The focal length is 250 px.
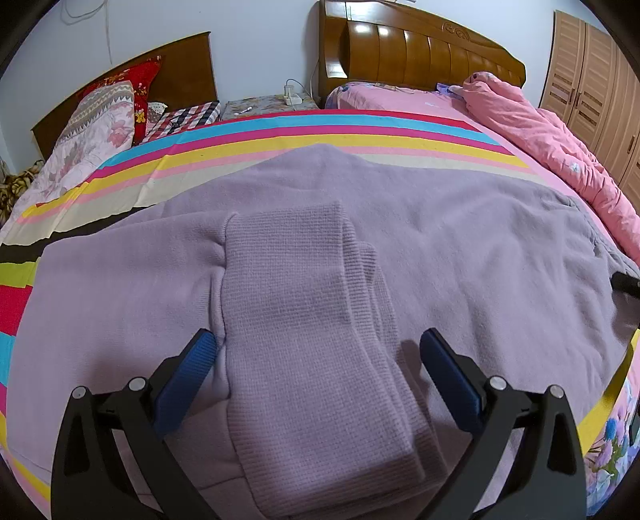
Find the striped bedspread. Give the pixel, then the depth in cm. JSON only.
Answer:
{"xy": [279, 135], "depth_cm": 30.6}

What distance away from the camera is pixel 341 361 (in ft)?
0.315

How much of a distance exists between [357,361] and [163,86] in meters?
1.618

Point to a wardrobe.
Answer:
(591,67)

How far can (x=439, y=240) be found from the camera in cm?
16.9

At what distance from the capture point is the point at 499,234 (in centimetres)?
17.6

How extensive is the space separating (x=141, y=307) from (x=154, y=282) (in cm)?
1.8

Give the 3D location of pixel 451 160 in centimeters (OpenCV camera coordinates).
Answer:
(18.0, -14.1, 28.2)

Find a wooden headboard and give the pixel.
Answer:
(420, 52)

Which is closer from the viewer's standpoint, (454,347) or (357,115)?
(454,347)

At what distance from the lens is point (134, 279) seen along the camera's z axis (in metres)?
0.125

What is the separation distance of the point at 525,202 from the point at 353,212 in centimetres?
22.5

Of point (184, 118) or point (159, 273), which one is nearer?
point (159, 273)

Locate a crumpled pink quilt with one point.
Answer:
[560, 147]

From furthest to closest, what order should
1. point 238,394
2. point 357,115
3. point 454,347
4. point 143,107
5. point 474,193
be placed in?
point 143,107 > point 357,115 > point 474,193 > point 454,347 > point 238,394

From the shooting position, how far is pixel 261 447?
77mm

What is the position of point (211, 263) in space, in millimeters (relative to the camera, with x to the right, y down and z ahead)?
(-59, 0, 126)

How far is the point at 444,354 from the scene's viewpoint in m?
0.085

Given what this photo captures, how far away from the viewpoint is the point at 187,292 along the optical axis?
11.9 cm

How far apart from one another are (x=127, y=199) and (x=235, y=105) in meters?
1.208

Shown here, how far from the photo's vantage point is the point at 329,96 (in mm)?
1103
